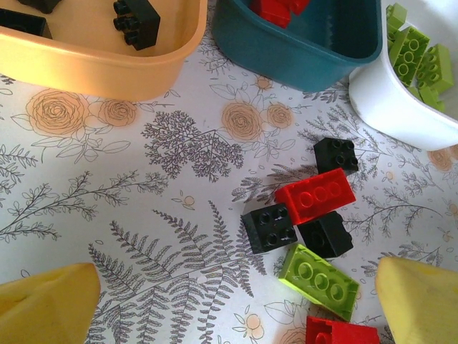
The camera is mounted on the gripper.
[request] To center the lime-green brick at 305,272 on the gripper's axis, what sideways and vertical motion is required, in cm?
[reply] 5.7 right; 9.5 down
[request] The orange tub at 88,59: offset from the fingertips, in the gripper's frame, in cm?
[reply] 8.4 left; 6.1 up; 10.0 forward
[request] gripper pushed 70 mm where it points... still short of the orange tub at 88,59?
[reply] Yes
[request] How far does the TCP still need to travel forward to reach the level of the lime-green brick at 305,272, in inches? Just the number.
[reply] 3.7
